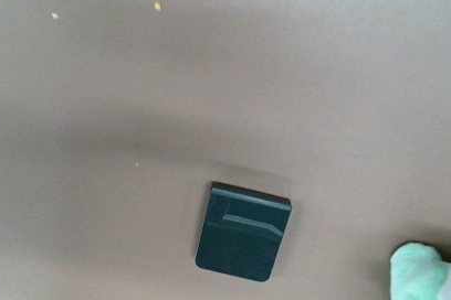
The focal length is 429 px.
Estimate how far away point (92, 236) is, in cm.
40.8
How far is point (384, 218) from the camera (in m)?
0.363
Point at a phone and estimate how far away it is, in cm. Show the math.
Position in the image: (243, 233)
Opposite edges: (203, 223), (281, 241)
Size in the image = √((281 - 203)² + (241 - 223)²) = 80 px
Physical size ≈ 6.9 cm
Depth = focal length · physical size / size in the image = 429 · 6.9 / 80 = 37.0 cm
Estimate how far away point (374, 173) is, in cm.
34.9
